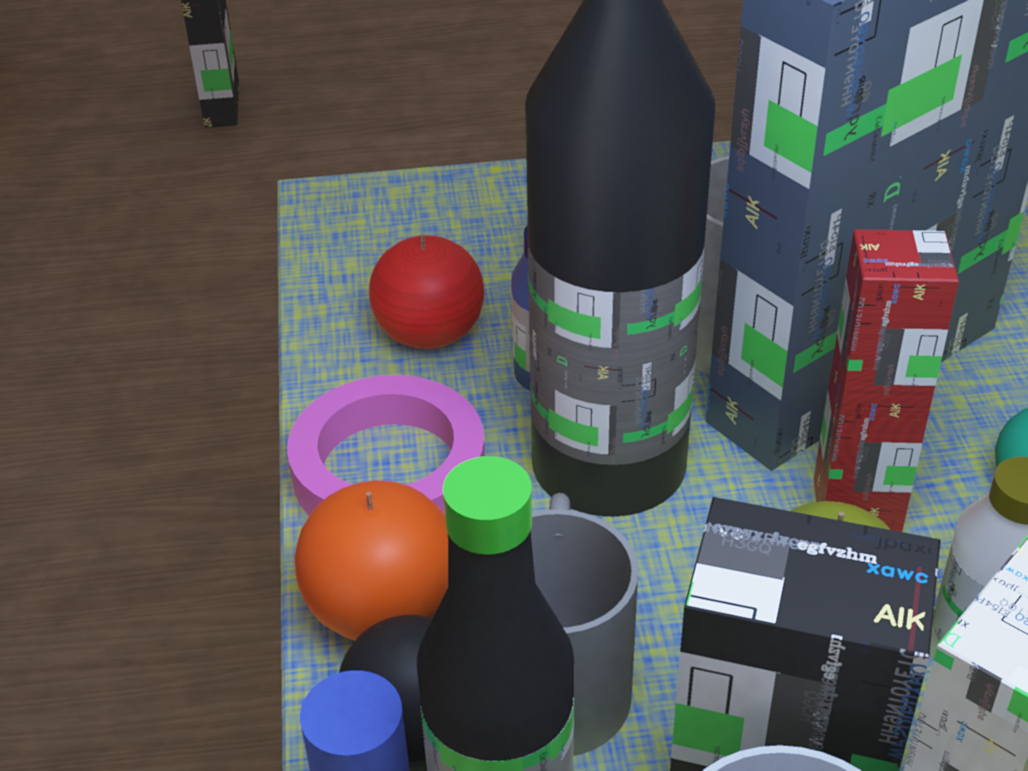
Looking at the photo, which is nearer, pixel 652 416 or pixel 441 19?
pixel 652 416

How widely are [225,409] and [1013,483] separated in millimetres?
1289

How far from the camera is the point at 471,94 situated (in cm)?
235.5

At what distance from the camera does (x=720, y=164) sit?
0.86 m

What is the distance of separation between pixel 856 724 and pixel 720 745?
0.197 feet

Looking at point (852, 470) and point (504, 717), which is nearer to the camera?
point (504, 717)

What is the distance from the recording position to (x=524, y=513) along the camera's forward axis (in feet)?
1.62

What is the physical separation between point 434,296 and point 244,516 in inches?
34.08

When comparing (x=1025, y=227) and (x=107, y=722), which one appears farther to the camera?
(x=107, y=722)

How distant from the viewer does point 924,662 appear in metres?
0.53

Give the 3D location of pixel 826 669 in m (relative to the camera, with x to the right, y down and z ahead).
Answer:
(0.116, 0.105, 0.544)

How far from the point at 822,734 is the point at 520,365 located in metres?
0.36

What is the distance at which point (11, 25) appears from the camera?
256.5 cm

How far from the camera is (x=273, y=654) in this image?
1.52 metres

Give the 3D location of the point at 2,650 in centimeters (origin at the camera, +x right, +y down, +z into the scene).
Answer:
(-53.4, 27.7, 153.1)

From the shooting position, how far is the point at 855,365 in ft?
2.33

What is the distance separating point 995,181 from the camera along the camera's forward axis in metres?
0.81
